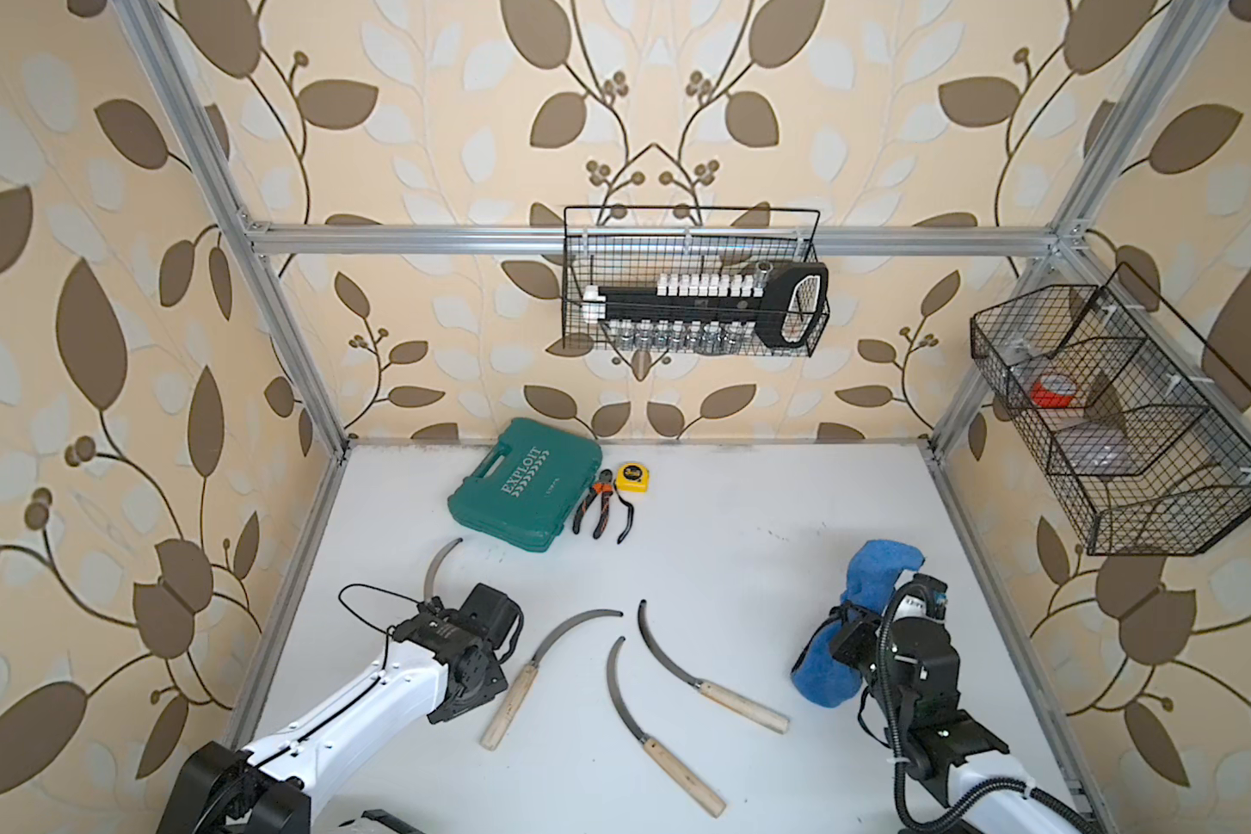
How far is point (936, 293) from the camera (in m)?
1.015
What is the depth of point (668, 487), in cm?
117.2
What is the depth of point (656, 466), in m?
1.202
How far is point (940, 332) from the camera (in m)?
1.071
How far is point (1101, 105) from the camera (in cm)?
80.8
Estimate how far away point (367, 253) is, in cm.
97.6
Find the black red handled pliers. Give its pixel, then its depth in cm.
(604, 488), 114.4 cm
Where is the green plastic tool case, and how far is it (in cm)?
(532, 487), 109.3 cm
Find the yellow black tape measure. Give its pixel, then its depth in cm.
(633, 477), 115.5 cm
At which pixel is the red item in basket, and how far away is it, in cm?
(1041, 396), 82.5 cm
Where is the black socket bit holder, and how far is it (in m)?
(782, 305), 0.850 m
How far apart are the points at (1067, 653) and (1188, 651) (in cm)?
19.7
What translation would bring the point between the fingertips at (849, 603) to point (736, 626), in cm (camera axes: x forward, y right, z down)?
10.1, -13.1, 5.0
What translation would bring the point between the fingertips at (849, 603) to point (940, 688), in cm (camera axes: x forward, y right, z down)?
-22.3, 0.4, 5.1
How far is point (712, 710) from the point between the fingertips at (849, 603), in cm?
24.0
